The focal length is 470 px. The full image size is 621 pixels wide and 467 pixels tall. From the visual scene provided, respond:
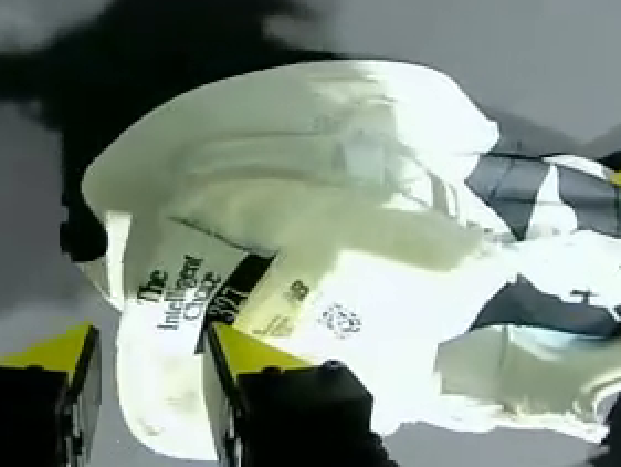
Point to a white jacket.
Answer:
[367,268]

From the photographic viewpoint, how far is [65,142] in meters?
0.154

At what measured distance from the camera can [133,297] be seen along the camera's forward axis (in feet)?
0.399

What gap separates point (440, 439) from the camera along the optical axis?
11.25 inches

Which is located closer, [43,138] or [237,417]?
[237,417]

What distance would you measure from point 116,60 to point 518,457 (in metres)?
0.402

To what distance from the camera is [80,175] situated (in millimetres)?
161

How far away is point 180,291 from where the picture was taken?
124mm

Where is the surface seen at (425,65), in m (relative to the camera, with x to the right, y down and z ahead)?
(0.049, -0.064, 0.177)

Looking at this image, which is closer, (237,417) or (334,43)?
(237,417)

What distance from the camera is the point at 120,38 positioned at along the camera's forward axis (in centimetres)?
14.4

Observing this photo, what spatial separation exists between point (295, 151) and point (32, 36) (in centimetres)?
10.3

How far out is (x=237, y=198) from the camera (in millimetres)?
133

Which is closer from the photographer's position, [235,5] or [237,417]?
[237,417]

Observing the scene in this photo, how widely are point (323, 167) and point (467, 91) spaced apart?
83 mm

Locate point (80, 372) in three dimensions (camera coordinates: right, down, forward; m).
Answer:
(-0.047, 0.032, 0.089)

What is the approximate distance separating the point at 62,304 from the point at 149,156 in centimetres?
10.0

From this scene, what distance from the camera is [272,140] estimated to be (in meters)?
0.144
